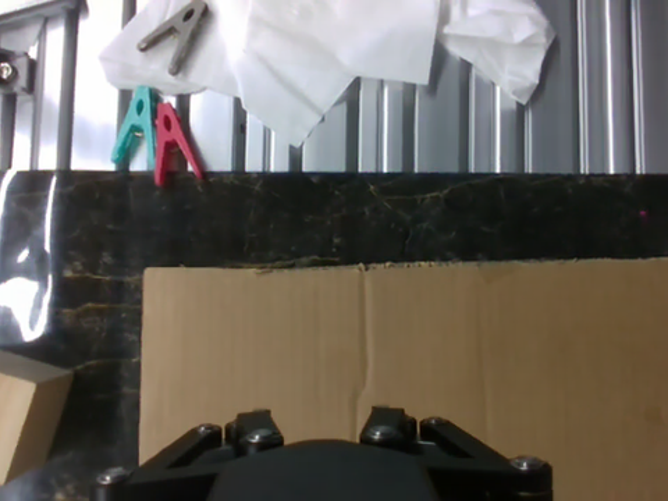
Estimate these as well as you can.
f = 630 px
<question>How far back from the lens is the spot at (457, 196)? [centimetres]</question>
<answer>44.0 cm</answer>
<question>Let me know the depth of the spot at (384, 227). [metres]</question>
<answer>0.436 m</answer>
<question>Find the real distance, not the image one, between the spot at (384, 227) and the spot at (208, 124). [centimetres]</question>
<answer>14.3 cm</answer>
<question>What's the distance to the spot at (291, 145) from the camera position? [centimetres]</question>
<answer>44.1 cm</answer>
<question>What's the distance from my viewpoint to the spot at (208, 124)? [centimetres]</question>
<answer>44.0 cm</answer>
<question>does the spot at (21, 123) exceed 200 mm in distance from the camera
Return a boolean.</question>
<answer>True</answer>
